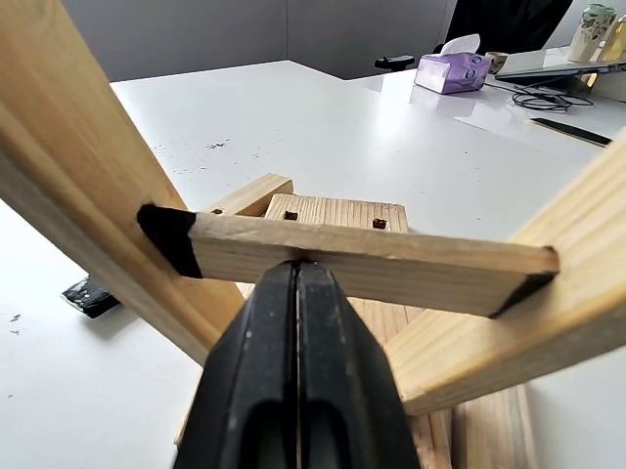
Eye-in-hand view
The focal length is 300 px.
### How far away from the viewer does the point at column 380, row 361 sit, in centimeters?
Roughly 6.4 cm.

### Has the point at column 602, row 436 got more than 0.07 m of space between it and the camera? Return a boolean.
true

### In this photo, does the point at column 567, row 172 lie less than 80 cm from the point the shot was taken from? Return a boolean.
true

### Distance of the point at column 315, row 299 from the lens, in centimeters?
I'd say 7.5 cm.

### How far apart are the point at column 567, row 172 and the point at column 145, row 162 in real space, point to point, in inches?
19.9 in

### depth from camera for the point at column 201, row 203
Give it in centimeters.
Around 33.8 cm.

